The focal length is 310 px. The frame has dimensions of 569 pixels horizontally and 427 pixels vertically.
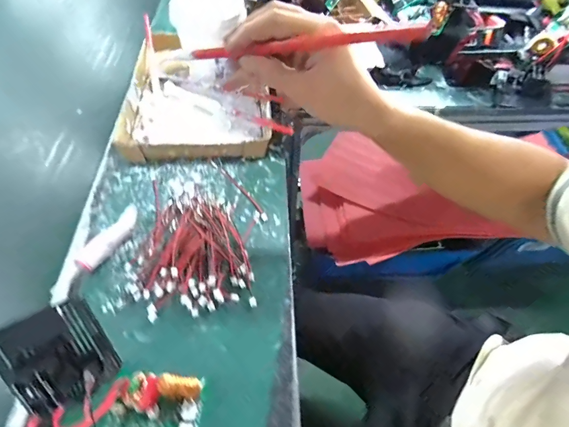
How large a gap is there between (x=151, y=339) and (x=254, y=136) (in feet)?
1.10

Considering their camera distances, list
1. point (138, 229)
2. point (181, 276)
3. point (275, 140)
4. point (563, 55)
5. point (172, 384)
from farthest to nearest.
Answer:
point (563, 55), point (275, 140), point (138, 229), point (181, 276), point (172, 384)

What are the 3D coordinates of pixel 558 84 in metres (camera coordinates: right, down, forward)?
(0.531, -0.251, 0.607)

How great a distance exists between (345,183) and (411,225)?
0.24 metres

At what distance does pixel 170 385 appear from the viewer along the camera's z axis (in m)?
0.30

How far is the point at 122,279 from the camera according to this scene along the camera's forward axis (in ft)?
1.28

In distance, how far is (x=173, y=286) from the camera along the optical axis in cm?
37.6

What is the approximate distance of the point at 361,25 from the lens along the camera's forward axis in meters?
0.48

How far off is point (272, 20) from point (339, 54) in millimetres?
57

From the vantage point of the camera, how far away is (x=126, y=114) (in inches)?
20.33

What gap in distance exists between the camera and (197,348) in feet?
1.16

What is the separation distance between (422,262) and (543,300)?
276 millimetres

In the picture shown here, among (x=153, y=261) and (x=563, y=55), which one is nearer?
(x=153, y=261)

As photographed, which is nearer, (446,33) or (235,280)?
(235,280)

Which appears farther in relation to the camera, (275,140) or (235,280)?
(275,140)

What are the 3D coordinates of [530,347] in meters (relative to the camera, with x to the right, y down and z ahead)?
(0.337, 0.183, 0.429)

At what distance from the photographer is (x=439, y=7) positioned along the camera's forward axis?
1.962 feet

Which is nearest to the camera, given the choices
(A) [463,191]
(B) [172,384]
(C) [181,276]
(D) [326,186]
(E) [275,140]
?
(B) [172,384]

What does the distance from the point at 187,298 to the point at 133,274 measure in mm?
84

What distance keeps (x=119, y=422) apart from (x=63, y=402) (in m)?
0.06

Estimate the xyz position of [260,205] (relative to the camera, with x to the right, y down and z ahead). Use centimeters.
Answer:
(-3.5, -1.2, 45.4)

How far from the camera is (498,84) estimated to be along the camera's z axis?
61.0 centimetres

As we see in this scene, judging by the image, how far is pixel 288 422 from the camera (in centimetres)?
31.7
